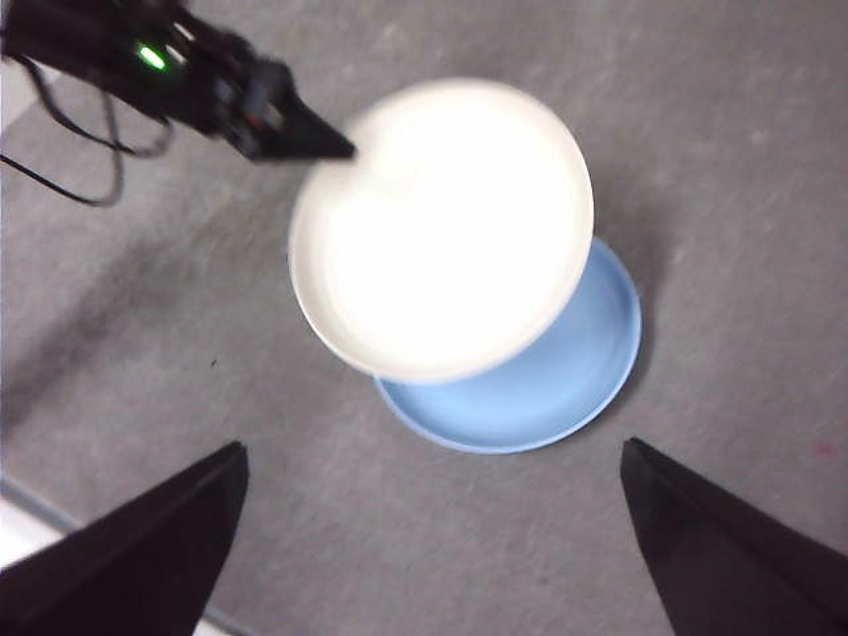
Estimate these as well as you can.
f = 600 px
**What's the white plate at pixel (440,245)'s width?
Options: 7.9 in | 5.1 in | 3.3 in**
7.9 in

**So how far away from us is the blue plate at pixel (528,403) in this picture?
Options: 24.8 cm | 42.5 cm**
42.5 cm

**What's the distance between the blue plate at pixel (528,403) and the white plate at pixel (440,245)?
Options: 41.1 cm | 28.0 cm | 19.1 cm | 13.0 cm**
13.0 cm

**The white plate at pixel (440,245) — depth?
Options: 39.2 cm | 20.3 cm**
39.2 cm

